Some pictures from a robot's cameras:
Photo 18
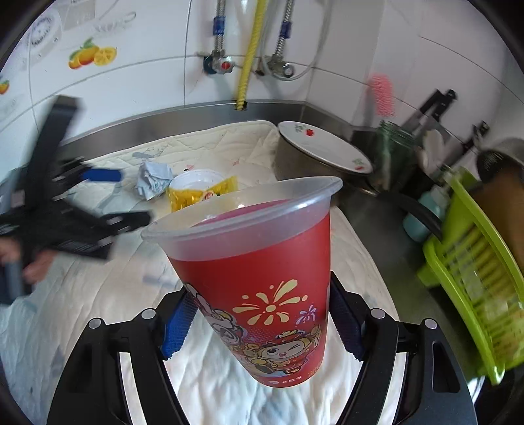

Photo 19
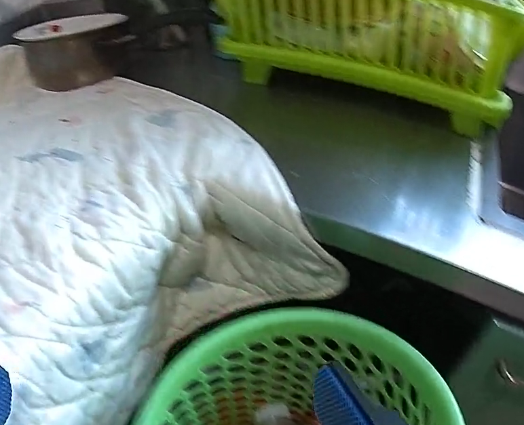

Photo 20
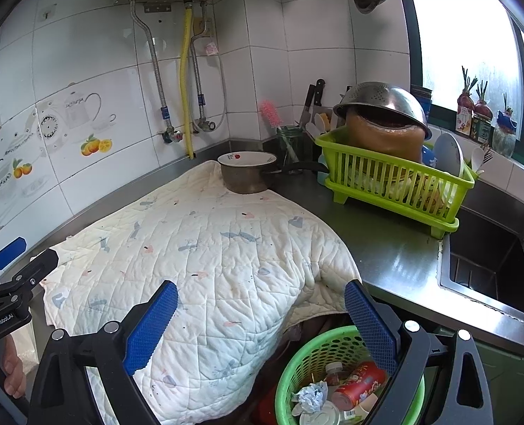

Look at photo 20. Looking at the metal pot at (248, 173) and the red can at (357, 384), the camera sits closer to the red can.
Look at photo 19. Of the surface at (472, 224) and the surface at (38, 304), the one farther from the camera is the surface at (472, 224).
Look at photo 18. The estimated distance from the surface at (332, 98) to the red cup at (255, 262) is 19 inches.
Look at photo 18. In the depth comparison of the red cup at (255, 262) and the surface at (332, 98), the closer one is the red cup at (255, 262).
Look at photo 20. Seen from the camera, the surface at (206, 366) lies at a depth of 10 inches.
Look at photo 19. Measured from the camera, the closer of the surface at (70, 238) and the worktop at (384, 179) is the surface at (70, 238).
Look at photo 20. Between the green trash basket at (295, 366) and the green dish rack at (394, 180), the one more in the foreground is the green trash basket.
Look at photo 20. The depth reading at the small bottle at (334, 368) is 15 inches.
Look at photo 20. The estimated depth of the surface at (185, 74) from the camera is 21 inches.
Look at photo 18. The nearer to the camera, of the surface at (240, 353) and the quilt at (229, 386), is the surface at (240, 353).
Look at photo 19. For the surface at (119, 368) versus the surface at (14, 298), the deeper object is the surface at (119, 368).
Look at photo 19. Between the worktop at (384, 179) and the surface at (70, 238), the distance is 12 inches.
